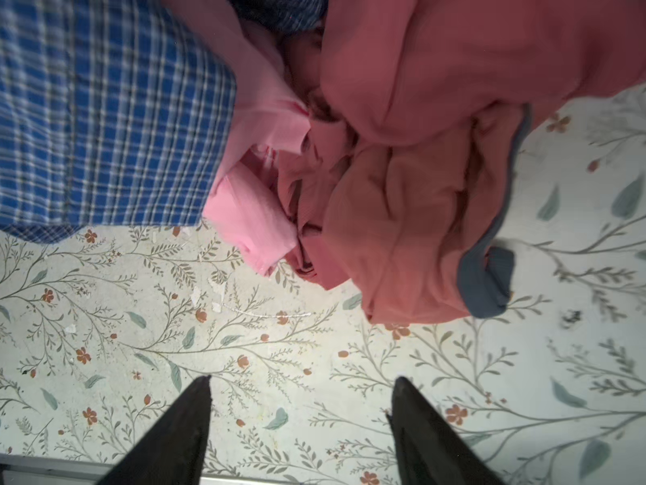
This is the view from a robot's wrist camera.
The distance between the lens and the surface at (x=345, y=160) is 6.8 in.
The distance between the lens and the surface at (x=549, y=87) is 5.2 in.
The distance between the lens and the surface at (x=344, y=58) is 5.7 in.
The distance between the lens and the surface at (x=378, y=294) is 7.4 in.
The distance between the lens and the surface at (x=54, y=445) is 11.6 in.
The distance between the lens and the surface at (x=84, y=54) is 2.7 in.
